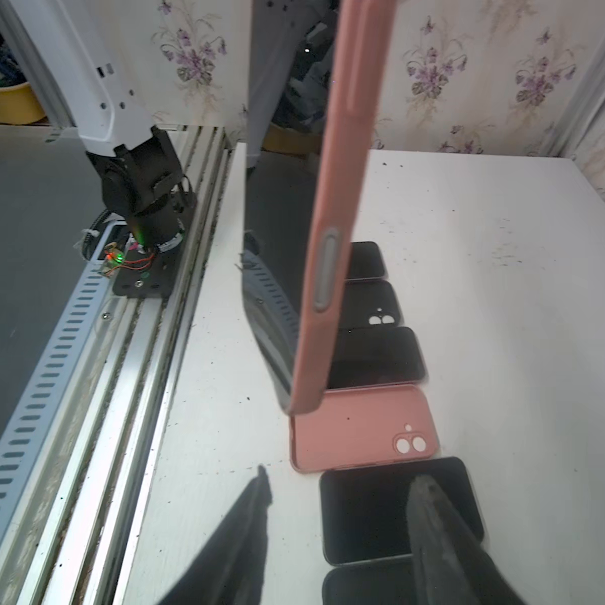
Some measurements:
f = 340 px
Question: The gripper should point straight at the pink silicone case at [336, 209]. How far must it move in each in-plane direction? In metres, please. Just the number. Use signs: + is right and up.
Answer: 0.001, 0.071

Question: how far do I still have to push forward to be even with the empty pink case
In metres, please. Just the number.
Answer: 0.198

